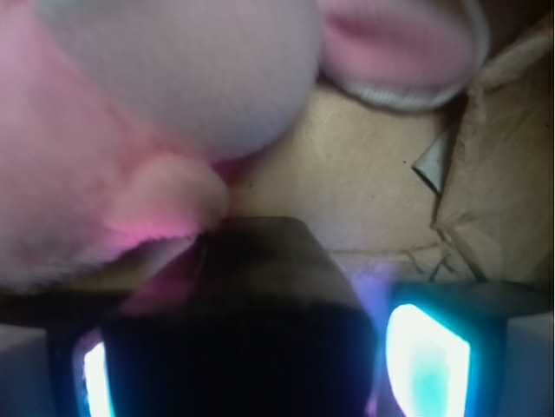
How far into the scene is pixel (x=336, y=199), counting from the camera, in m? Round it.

0.06 metres

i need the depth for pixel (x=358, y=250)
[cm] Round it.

6 centimetres

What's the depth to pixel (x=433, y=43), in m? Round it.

0.05 metres

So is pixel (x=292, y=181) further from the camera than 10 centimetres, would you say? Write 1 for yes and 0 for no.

0

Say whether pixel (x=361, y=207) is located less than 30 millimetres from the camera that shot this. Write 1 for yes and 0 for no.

0

